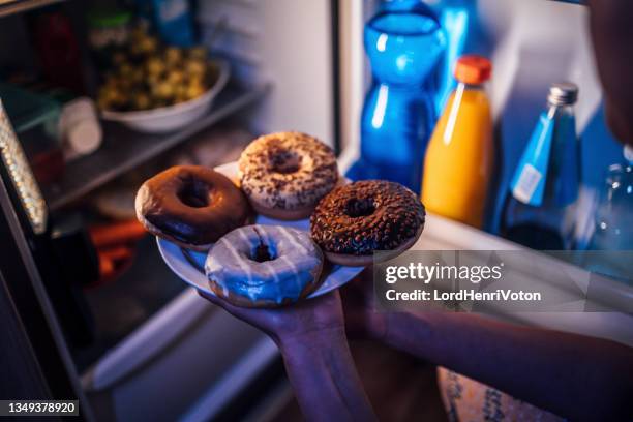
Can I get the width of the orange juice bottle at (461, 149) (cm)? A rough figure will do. About 7 cm
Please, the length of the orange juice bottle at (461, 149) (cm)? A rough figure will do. About 18 cm
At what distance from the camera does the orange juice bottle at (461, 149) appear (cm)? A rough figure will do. About 93 cm
